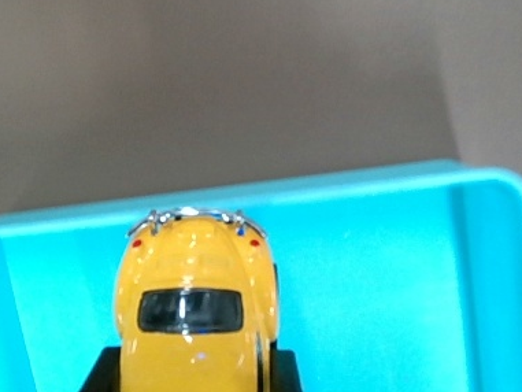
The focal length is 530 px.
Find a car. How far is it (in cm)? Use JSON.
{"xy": [197, 281], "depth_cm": 13.9}
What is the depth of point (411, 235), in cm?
29.3
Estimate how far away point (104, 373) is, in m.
0.141
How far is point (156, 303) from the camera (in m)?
0.138
